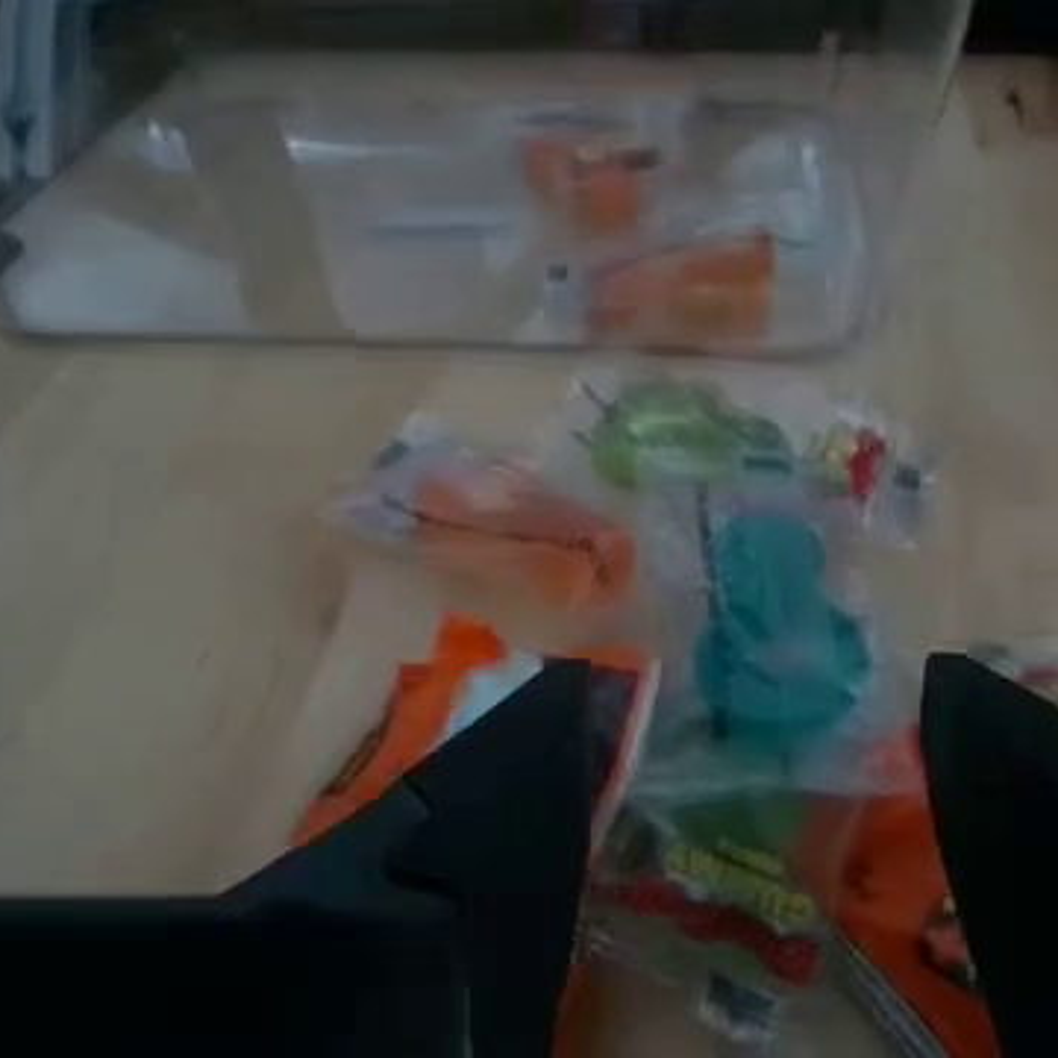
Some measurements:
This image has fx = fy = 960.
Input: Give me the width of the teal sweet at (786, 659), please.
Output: approx. 0.023 m
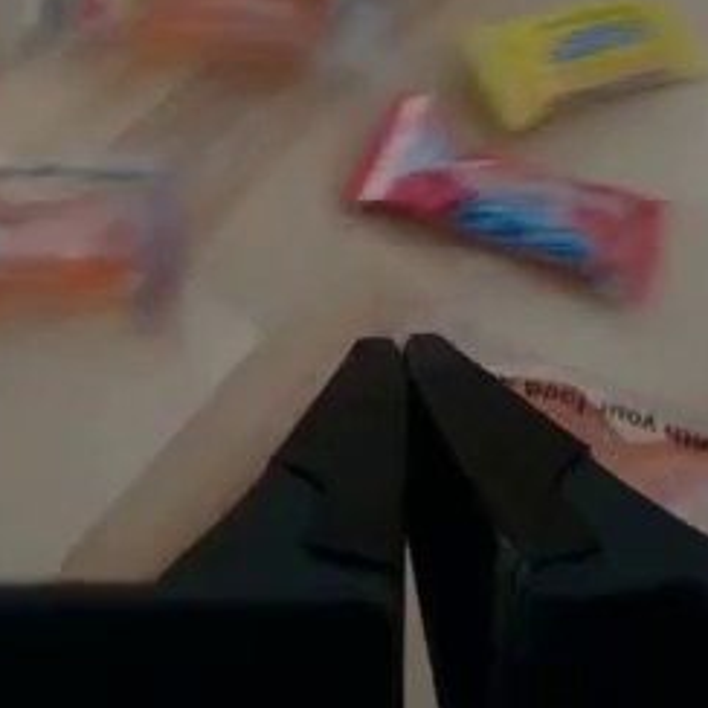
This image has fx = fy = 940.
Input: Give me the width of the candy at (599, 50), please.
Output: approx. 0.019 m
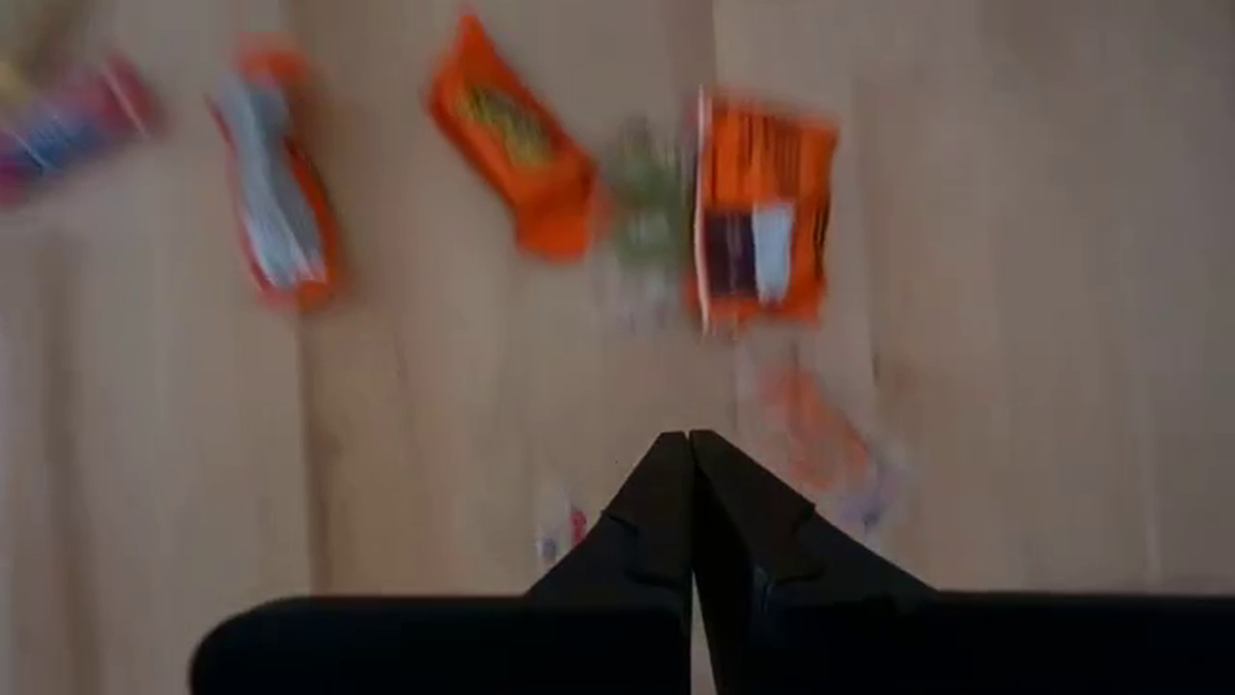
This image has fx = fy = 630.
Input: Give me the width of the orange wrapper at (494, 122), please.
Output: approx. 0.028 m
